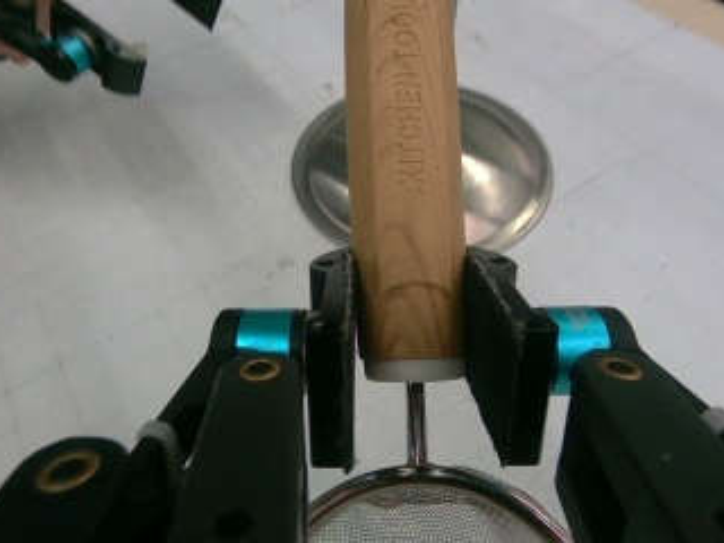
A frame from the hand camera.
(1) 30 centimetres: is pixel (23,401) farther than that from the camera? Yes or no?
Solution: no
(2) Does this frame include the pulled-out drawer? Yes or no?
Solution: no
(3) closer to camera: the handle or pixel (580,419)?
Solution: pixel (580,419)
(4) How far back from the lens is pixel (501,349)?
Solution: 7.2 centimetres
